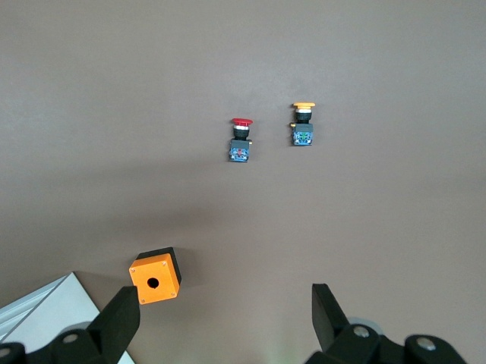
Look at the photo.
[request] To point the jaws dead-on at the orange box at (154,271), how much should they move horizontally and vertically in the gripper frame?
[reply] Left: 15.1 cm, down: 14.4 cm
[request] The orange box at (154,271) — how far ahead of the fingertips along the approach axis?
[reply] 36.0 cm
